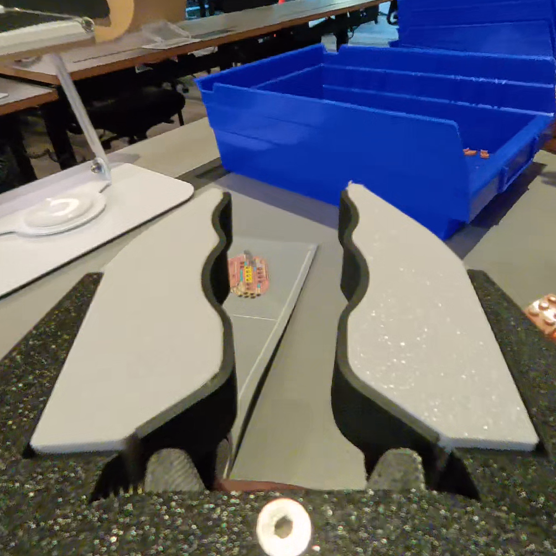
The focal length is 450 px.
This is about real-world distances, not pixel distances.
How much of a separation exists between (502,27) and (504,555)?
0.732 meters

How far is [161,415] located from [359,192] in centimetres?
7.7

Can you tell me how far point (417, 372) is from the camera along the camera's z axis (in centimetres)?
7.4

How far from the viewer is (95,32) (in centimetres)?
43.1

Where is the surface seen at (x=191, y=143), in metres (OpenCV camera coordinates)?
(-0.116, -0.184, 0.581)

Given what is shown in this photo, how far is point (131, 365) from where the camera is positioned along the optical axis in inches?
2.99

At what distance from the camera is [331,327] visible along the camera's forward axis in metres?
0.287

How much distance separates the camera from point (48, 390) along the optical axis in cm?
7.3

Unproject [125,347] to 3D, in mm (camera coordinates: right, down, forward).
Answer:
(-26, 11, 79)

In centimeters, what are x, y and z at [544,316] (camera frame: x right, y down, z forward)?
(13.1, 1.7, 22.1)

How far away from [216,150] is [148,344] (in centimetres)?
51.3

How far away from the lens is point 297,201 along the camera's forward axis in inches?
16.71

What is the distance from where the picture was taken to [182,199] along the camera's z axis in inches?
17.25

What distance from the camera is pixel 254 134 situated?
0.422 metres

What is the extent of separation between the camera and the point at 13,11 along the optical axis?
1.221ft
